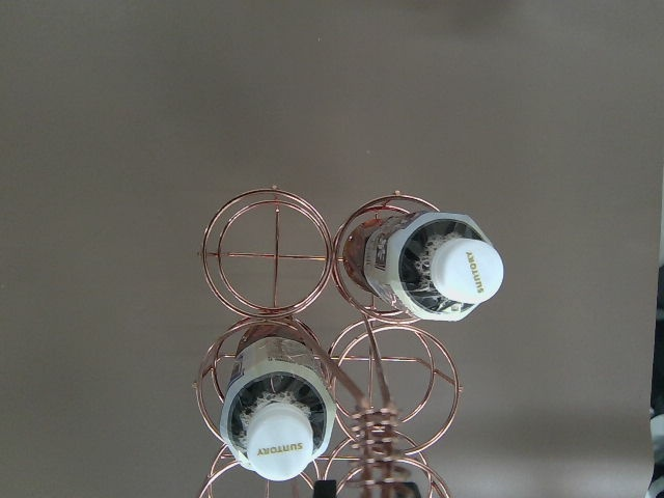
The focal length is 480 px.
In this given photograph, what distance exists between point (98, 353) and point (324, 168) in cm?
31.2

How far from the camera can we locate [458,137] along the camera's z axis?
524 mm

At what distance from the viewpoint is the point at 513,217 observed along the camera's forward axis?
52.9 cm

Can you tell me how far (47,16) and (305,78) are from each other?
10.88 inches

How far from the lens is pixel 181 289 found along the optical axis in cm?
51.7

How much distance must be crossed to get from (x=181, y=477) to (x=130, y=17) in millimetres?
495

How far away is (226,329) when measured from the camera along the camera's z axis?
52.1 centimetres

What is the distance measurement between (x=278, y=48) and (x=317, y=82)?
55mm

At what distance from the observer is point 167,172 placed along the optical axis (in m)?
0.512

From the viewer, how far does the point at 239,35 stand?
51.0 cm

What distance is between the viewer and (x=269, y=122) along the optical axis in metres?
0.515

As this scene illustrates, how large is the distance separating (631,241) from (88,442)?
0.633 m

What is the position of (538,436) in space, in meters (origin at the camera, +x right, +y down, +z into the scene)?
(0.231, 0.206, 0.539)

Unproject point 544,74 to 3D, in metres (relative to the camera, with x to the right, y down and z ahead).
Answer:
(0.231, -0.194, 0.525)

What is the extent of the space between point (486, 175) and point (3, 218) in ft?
1.694

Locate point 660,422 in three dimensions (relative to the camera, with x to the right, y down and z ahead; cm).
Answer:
(37.1, 19.4, 54.3)

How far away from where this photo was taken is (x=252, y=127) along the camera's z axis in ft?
1.687

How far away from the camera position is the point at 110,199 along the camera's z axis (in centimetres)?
51.0
